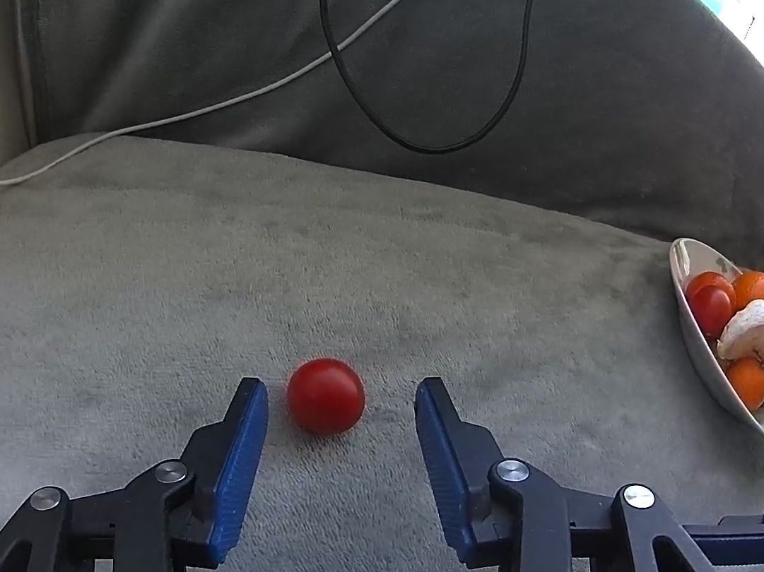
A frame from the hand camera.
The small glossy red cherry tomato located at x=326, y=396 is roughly 0.025 metres across.
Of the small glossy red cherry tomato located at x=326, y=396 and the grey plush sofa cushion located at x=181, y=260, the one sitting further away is the grey plush sofa cushion.
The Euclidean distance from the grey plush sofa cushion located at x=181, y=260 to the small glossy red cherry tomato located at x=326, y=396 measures 0.086 metres.
